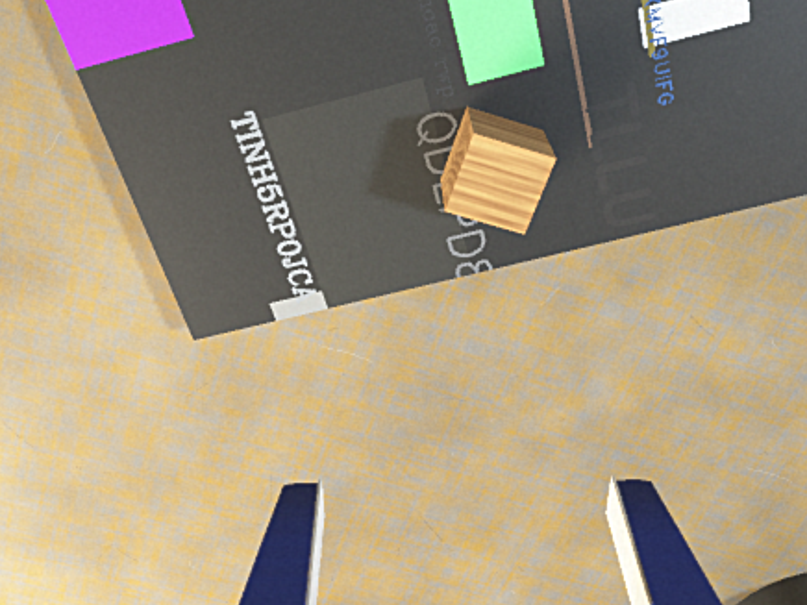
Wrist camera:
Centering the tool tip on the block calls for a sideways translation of 15 mm right.
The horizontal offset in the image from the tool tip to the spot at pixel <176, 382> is 88 mm left.
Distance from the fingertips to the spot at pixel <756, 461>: 219 mm.
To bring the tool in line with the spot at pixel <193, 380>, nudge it left.
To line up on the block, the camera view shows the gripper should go up.
